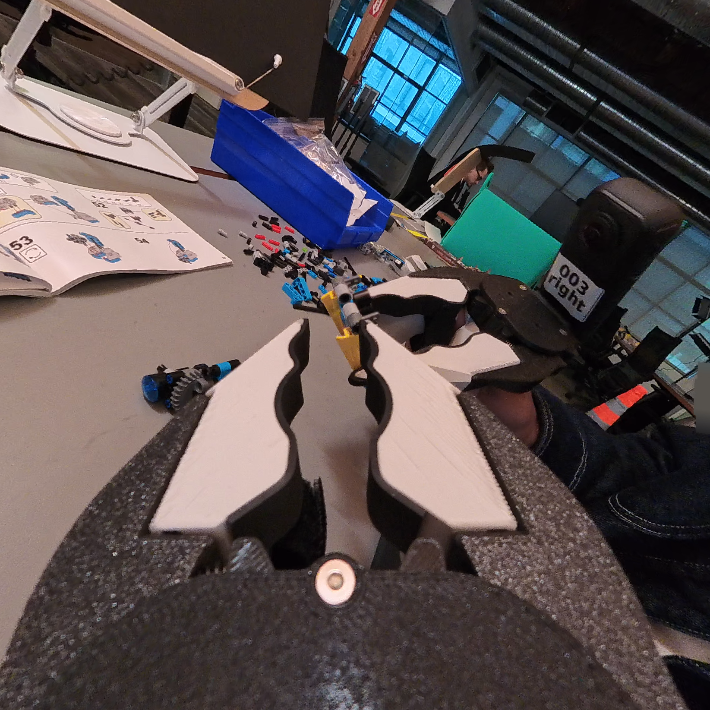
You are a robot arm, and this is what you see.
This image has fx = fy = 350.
Give me the depth of the surface at column 589, row 307. [inches] A rough figure will do. -> 9 inches.
Is it the surface at column 671, row 489 or the surface at column 371, row 469 that's closer to the camera? -> The surface at column 371, row 469.
depth of the surface at column 689, row 470
[inches] A rough figure will do. -> 12 inches.
Distance, the surface at column 589, row 307 to the surface at column 371, row 469? [inches] A rough figure will do. -> 8 inches.
At what distance from the camera does the surface at column 362, row 345 appear? [inches] A rough figure will do. -> 5 inches.
